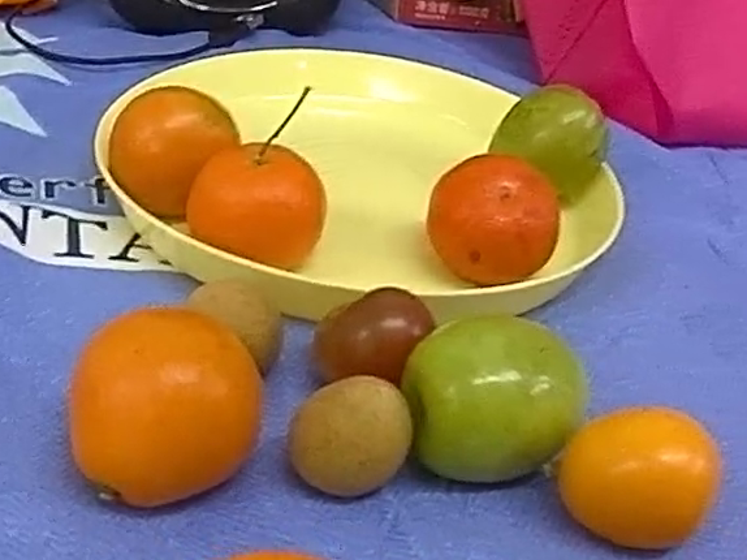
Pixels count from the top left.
To wedge a folded napkin into the gap between the dark tomato @ (x=371, y=334) and the yellow-orange tomato @ (x=638, y=477), which side of the yellow-orange tomato @ (x=638, y=477) should it go against, from the camera's view: right or left?
Left
If the yellow-orange tomato @ (x=638, y=477) were knocked directly away from the dark tomato @ (x=371, y=334), would it slide toward the left or right edge of the picture?
Right
